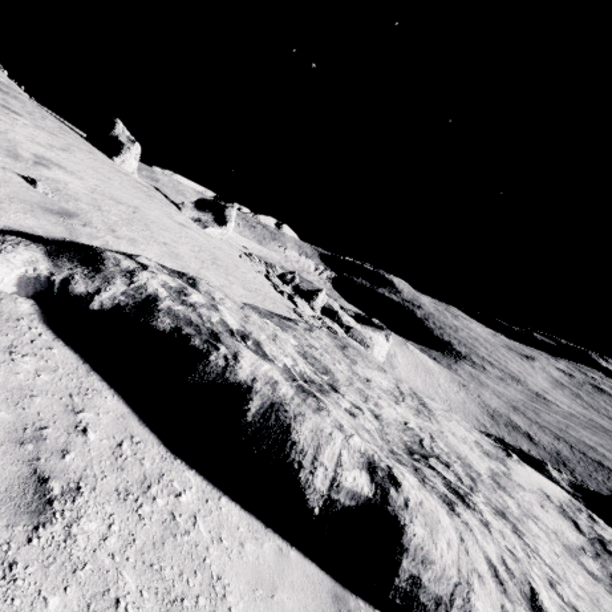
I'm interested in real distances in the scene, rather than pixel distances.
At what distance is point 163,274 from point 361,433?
165 inches

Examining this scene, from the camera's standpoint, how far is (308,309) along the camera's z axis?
91.0ft

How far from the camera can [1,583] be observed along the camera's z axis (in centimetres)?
260

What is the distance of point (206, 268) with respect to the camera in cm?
1376

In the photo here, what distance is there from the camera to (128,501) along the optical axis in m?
3.73

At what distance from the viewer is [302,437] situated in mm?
5300

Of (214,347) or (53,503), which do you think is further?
(214,347)

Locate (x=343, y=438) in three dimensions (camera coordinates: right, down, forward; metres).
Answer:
(0.46, 1.68, 5.66)

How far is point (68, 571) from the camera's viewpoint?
2929 millimetres

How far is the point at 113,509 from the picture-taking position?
357 cm

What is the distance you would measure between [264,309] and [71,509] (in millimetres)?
10893

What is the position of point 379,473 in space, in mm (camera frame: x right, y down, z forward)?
(911, 2111, 5701)

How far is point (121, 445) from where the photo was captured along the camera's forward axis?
13.8 ft

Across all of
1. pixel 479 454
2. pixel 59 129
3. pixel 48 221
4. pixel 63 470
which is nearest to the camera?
pixel 63 470

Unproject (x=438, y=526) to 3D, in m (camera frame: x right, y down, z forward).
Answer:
(1.62, 2.70, 5.63)

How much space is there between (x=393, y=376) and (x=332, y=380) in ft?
15.3

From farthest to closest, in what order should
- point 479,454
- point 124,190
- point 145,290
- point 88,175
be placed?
1. point 124,190
2. point 88,175
3. point 479,454
4. point 145,290

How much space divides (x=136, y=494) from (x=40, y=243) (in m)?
4.19

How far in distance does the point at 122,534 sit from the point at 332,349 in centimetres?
991

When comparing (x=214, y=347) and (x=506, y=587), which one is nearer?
(x=214, y=347)

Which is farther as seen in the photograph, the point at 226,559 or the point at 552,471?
the point at 552,471

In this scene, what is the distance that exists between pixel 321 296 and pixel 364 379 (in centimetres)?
3486

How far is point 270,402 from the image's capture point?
17.7ft
